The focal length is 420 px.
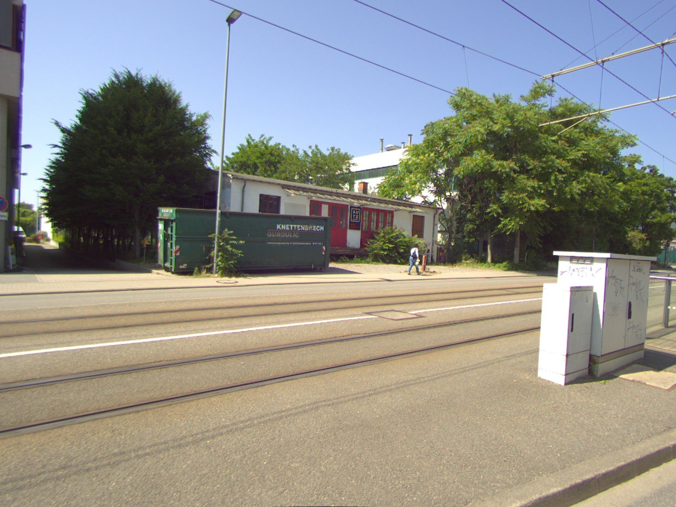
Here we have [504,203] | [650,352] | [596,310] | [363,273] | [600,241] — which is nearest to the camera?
[596,310]

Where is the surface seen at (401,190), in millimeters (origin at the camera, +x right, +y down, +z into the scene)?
(4932, -4762, 32953)

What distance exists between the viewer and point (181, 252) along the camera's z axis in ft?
50.2

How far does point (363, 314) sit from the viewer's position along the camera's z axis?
7797mm

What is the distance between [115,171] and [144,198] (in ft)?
7.62

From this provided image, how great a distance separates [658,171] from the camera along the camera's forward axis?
4860cm

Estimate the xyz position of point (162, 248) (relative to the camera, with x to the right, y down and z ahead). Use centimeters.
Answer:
(-706, -19, 1648)

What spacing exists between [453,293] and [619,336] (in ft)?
22.9

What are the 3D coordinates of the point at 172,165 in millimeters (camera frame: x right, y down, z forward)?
(-7989, -4042, 19797)

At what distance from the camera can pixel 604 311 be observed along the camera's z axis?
4.82 metres

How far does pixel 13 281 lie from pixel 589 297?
13440 mm

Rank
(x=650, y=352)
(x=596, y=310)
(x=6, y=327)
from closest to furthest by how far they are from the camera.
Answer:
1. (x=596, y=310)
2. (x=6, y=327)
3. (x=650, y=352)

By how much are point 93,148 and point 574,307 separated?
68.4 ft

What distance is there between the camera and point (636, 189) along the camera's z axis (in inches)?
1501

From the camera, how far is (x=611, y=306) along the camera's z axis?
198 inches

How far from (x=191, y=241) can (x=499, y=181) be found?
20.2 metres

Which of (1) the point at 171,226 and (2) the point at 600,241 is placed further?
(2) the point at 600,241

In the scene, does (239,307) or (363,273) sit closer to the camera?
(239,307)

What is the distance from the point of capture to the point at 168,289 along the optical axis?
11.4 meters

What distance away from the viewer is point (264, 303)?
8684 millimetres

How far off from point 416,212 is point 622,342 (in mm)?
26537

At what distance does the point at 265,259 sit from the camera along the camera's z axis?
57.7ft

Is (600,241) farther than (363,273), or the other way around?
(600,241)
